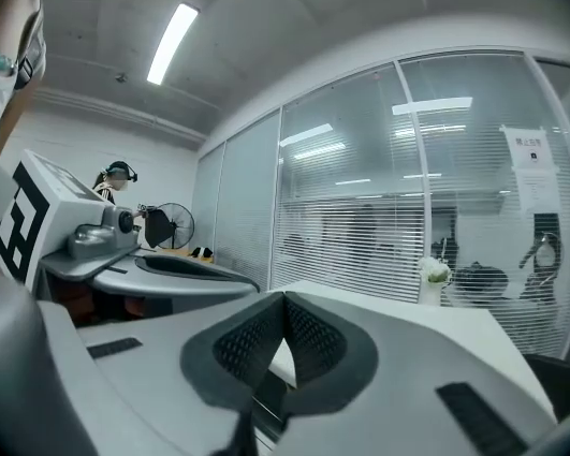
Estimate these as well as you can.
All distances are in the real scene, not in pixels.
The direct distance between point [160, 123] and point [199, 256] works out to two hundred twenty-five centimetres.
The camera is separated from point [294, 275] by one hundred eighteen centimetres.
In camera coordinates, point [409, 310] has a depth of twenty-two centimetres.
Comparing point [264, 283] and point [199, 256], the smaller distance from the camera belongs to point [264, 283].
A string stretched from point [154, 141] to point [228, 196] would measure two hundred five centimetres.
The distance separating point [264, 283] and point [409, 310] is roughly one hundred twenty-seven centimetres.
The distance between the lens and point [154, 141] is two hundred nineteen centimetres.
